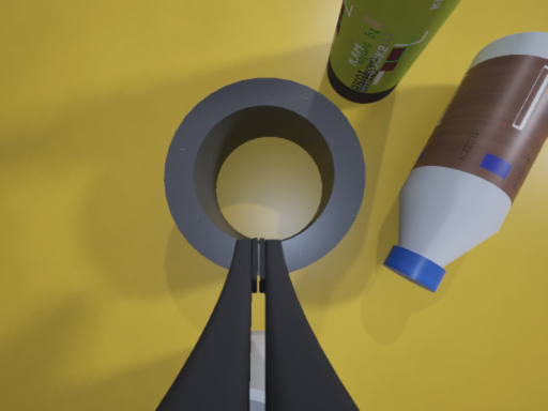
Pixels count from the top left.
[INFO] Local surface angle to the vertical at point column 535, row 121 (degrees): 75
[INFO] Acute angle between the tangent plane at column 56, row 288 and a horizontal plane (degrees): 0
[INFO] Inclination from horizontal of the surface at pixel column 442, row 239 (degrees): 26
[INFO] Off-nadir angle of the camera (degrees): 6
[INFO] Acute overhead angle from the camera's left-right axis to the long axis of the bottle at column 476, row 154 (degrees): 59
